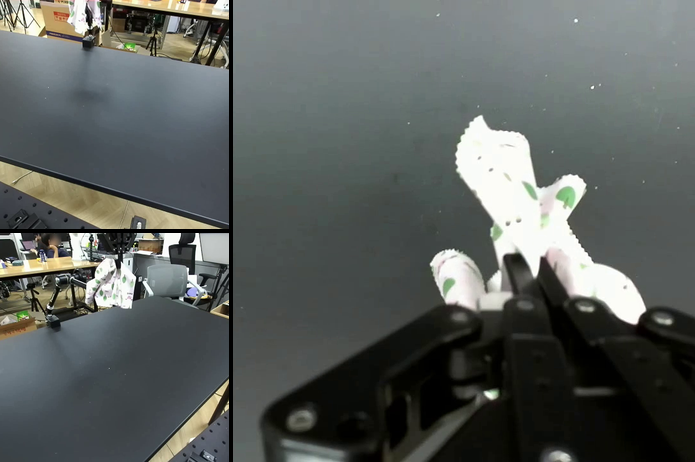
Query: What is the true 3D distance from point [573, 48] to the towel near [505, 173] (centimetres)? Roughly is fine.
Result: 29
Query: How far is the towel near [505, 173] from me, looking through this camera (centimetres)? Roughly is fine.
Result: 18
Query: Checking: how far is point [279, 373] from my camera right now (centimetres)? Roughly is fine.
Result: 49
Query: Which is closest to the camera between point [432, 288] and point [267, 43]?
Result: point [267, 43]
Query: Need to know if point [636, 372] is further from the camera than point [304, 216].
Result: No.
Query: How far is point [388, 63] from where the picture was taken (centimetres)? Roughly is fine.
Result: 42
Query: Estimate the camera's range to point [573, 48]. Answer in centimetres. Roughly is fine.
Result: 43
